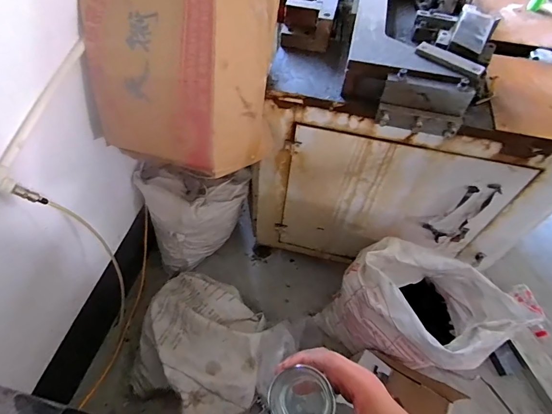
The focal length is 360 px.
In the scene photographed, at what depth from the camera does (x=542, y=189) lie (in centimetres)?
104.8

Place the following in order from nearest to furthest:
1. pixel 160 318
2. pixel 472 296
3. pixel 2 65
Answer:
1. pixel 2 65
2. pixel 472 296
3. pixel 160 318

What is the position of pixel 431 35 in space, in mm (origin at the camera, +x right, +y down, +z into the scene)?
(482, -535, 1143)

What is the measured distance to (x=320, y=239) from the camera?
1.505m

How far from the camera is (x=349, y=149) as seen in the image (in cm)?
109.0

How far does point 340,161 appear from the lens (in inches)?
45.53

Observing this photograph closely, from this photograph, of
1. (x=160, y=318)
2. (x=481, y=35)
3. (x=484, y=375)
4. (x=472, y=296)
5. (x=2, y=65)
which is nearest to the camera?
(x=2, y=65)

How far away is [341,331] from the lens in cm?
146.3

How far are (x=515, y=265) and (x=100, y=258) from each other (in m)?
1.888

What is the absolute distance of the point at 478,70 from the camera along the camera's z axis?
89.4 centimetres

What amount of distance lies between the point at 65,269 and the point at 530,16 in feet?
5.823

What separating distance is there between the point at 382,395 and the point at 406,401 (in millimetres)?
1089

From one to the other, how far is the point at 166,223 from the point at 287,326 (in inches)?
24.44

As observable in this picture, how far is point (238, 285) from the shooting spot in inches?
71.47

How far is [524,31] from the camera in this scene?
1243mm

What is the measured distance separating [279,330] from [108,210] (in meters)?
0.770

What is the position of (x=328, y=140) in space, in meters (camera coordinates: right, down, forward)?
(0.153, -0.198, 1.070)

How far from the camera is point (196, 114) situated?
0.830 metres

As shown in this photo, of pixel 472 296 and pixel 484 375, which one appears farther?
pixel 484 375

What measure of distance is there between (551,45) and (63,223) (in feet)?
5.343

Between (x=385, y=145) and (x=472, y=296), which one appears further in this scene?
(x=472, y=296)

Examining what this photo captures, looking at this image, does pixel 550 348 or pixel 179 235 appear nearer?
pixel 179 235

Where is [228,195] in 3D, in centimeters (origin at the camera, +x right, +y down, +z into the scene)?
(-18.3, -4.5, 136.7)
